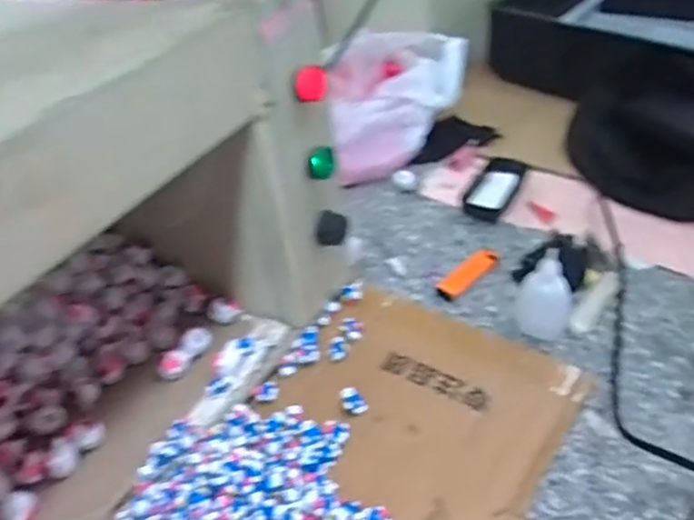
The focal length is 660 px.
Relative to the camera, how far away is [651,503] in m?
0.47

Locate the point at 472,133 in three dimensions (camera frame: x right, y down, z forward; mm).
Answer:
(164, -165, 858)

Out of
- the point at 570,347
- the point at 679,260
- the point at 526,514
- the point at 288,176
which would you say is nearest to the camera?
the point at 526,514

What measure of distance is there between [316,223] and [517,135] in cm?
43.8

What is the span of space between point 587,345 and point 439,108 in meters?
0.39

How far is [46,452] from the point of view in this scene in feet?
1.62

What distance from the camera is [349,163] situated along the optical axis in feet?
2.68

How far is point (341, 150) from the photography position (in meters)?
0.81

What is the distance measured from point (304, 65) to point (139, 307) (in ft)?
0.89

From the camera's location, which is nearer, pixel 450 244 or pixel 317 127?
pixel 317 127

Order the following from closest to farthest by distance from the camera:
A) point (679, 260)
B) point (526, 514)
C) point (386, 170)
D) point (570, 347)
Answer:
1. point (526, 514)
2. point (570, 347)
3. point (679, 260)
4. point (386, 170)

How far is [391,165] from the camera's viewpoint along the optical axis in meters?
0.84

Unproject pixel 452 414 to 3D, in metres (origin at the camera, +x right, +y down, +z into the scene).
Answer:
(0.085, 0.124, 0.527)

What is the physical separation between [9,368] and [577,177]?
0.63 meters

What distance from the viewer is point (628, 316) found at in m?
0.61

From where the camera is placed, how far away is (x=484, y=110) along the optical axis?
38.33 inches

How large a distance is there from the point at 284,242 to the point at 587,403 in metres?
0.28

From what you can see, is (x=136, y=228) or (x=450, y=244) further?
(x=450, y=244)

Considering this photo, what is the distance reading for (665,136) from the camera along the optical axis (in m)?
0.76

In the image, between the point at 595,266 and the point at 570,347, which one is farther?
the point at 595,266

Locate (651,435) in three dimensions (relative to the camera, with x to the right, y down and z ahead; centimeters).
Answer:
(23.6, 13.6, 51.0)

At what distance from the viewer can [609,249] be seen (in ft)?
2.19

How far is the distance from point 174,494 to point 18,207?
9.26 inches
